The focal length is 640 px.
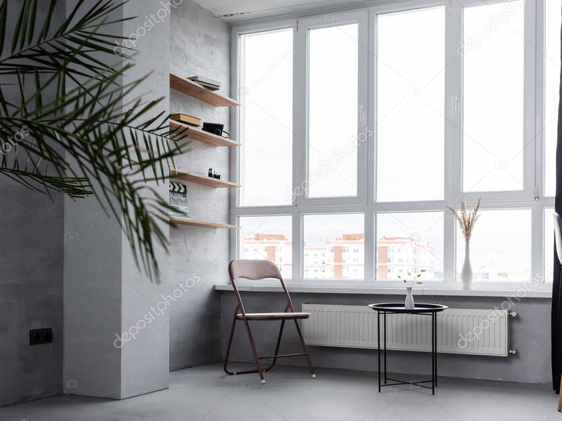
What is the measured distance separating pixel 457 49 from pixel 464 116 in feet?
1.75

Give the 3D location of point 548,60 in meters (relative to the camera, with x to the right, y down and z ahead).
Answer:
(1.97, -1.11, 4.65)

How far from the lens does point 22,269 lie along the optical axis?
12.5ft

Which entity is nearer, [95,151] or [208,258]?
[95,151]

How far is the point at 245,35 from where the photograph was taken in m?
5.82

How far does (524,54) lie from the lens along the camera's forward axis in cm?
472

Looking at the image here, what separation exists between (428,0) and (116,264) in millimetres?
3169

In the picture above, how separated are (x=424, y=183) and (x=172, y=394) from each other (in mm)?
2488

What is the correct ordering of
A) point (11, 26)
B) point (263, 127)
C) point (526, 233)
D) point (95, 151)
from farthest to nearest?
point (263, 127), point (526, 233), point (11, 26), point (95, 151)

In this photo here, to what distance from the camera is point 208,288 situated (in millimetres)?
5326

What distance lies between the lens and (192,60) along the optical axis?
5247 mm

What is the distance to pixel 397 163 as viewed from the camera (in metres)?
5.13

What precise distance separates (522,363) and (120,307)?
9.03 ft

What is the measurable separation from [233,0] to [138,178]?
78.5 inches

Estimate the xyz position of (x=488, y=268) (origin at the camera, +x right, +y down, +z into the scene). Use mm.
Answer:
(1542, 431, 4738)

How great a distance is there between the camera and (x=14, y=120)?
1.14 metres

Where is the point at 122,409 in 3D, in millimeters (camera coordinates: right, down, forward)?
(-877, 1108, 3581)

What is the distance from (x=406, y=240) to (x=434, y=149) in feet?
2.47

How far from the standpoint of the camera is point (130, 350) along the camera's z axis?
393 cm

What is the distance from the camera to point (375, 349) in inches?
193

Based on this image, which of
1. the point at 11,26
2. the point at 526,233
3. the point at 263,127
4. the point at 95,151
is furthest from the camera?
the point at 263,127

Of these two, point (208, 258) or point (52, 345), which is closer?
point (52, 345)

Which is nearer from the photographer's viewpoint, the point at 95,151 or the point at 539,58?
the point at 95,151
